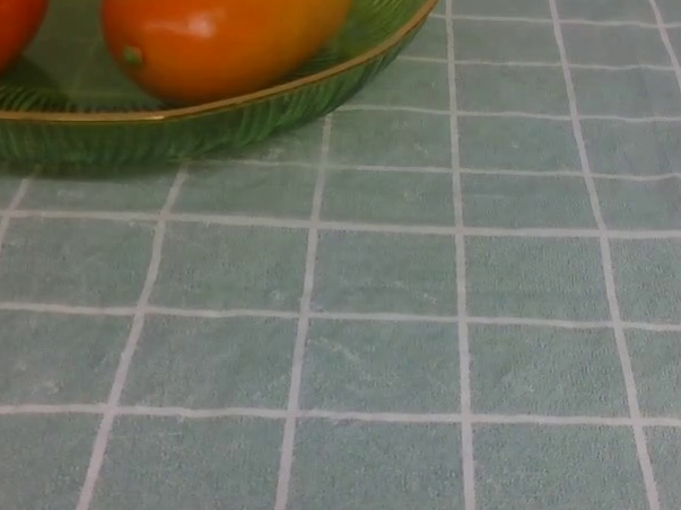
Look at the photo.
Question: how much behind the point at (x=602, y=388) is the point at (x=235, y=43)
Use a full sentence.
Answer: Relative to the point at (x=602, y=388), the point at (x=235, y=43) is further back by 0.075 meters.

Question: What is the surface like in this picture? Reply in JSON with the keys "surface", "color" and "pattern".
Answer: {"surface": "cloth", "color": "grayish green", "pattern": "white grid lines"}

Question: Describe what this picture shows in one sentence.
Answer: A green glass dish with a golden rim holds shiny orange-red produce at the top left, on a pale green cloth with a white grid pattern.

Question: The plate at (x=88, y=128) — depth? Use a full sentence.
Answer: The plate at (x=88, y=128) is at a depth of 0.332 meters.

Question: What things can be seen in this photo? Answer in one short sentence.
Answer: There is a green glass dish with a gold rim, orange-red fruit or vegetables in it, and a checked tablecloth.

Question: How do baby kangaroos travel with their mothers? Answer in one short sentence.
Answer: Baby kangaroos ride in their mother's pouch.

